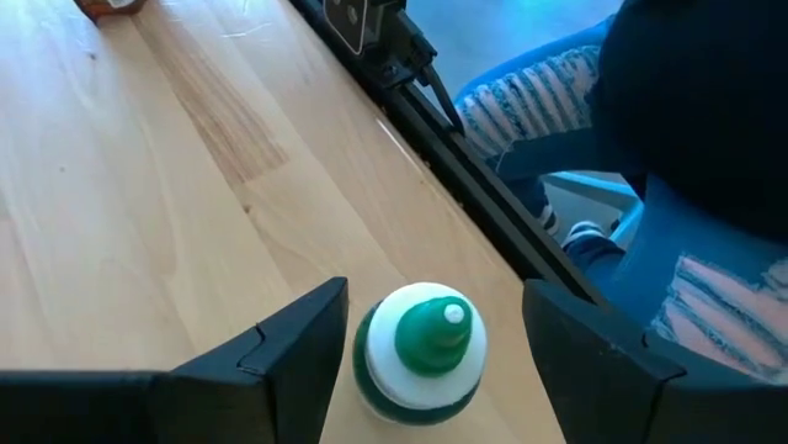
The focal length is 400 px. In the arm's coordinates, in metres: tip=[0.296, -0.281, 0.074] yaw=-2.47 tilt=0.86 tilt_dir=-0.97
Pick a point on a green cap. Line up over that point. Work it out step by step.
Green cap: at (424, 352)
Where the gripper would land: (434, 295)
Error right in the picture ≈ -0.007 m
Error up in the picture ≈ -0.020 m
Picture right, in the arm's axes = (cos(yaw), sin(yaw)) = (cos(-2.47), sin(-2.47)) = (-0.783, -0.622)
Picture up, in the arm's axes = (-sin(yaw), cos(yaw)) = (0.622, -0.783)
Move = error right × picture right + error up × picture up = -0.007 × (-0.783, -0.622) + (-0.020) × (0.622, -0.783) = (-0.007, 0.020) m
Target = tip + move = (0.296, -0.281) + (-0.007, 0.020) = (0.289, -0.261) m
Length of the move = √((-0.007)² + 0.020²) = 0.021 m
Lined up to begin with (within 0.02 m)? 0.021 ≥ 0.02, so no
